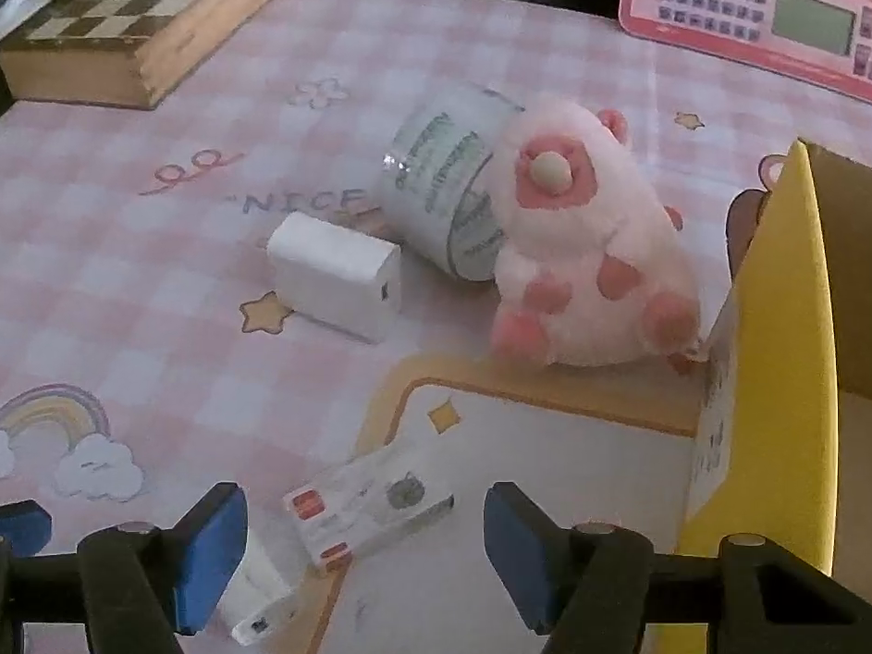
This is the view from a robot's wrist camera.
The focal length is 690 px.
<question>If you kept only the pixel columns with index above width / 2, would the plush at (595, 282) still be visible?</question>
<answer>yes</answer>
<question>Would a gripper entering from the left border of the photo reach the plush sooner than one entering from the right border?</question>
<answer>no</answer>
